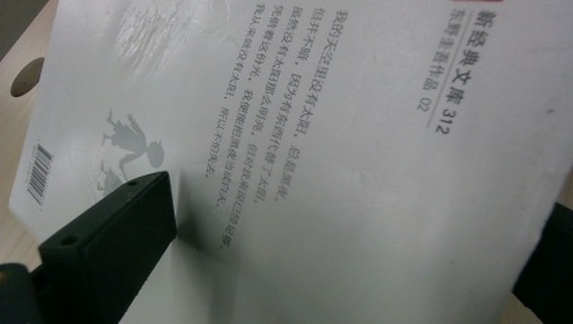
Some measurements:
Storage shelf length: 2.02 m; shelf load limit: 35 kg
Could you estimate how far the cover located at [325, 135] is from the camera?
Answer:
79 mm
Is the gap between the camera and the point at [164, 20] smaller than 300 mm? (yes/no)
Answer:
Yes
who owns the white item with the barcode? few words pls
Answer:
Can't tell from the photo.
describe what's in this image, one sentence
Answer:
A white book with Chinese text, a barcode and a grey silhouette drawing lies on a light wood-look surface, with black gripper fingers at the edges of the view.
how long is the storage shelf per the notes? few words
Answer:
2.02 m
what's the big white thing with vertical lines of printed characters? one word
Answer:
Book
